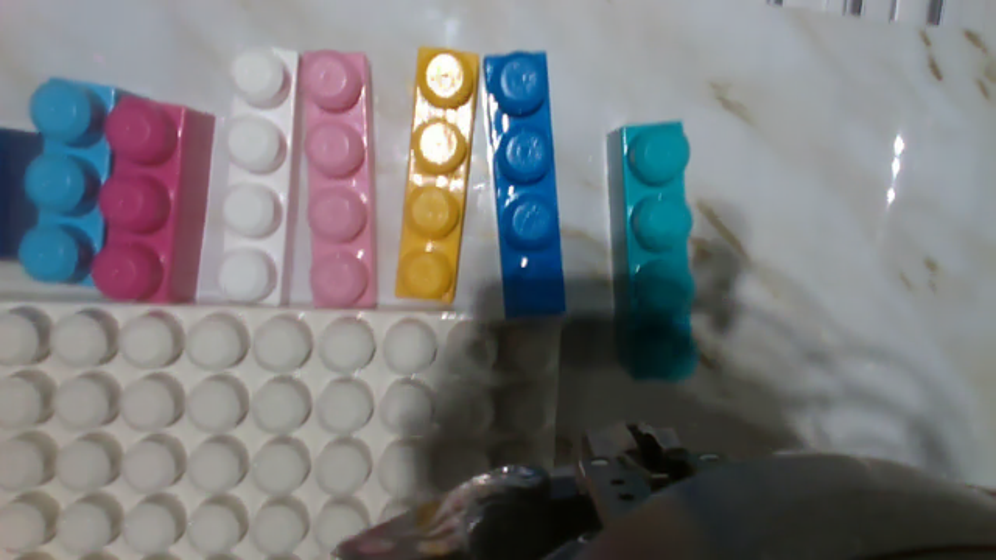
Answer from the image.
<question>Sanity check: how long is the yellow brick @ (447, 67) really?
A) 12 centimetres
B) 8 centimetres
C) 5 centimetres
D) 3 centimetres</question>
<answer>A) 12 centimetres</answer>
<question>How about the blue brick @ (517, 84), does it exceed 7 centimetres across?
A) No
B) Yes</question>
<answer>A) No</answer>
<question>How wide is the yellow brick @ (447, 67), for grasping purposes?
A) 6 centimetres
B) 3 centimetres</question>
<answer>B) 3 centimetres</answer>
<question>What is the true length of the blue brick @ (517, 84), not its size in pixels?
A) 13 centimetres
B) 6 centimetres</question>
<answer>A) 13 centimetres</answer>
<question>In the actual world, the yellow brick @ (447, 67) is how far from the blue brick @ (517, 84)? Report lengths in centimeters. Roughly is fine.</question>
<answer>4 centimetres.</answer>
